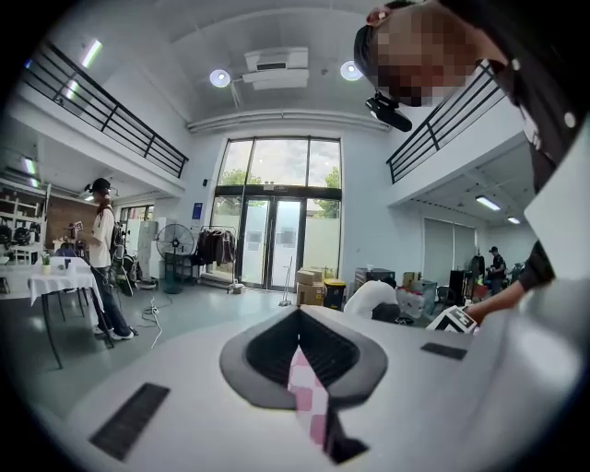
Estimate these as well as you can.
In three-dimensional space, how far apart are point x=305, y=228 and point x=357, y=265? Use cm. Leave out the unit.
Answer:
155
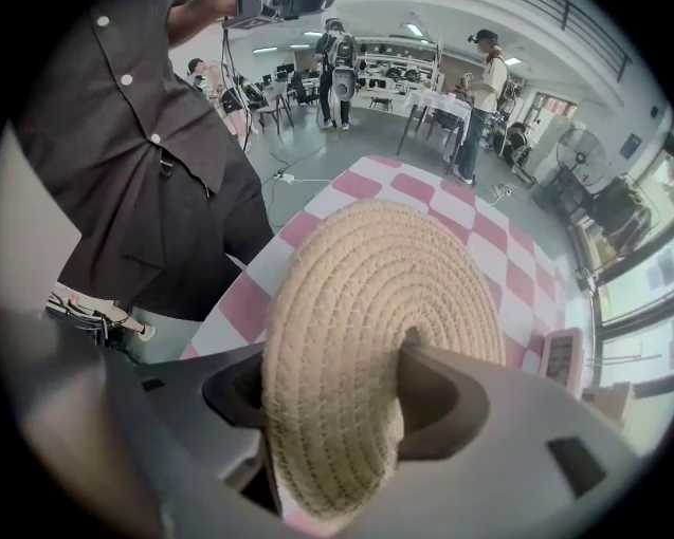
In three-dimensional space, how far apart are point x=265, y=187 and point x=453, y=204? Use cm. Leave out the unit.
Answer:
172
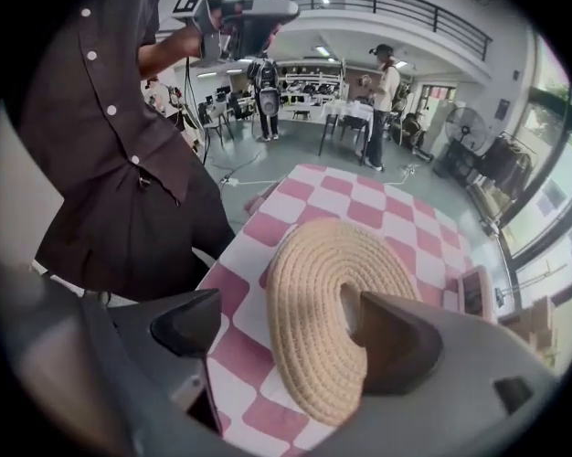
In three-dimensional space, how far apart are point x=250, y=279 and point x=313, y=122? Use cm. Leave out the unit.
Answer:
448
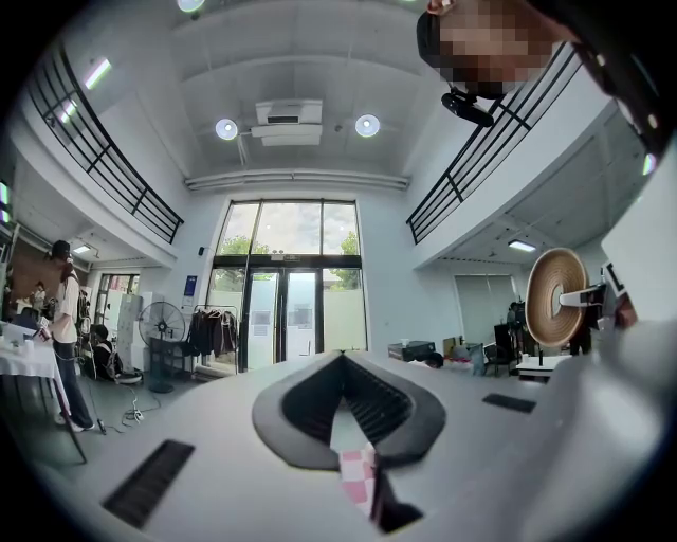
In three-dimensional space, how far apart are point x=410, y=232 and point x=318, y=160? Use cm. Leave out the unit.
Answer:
332
